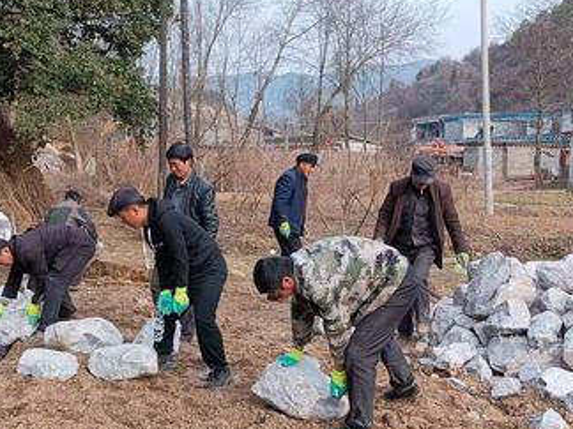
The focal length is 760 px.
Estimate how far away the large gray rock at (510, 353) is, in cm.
547.7
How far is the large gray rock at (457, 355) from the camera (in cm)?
556.6
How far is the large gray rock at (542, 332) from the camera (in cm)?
549.6
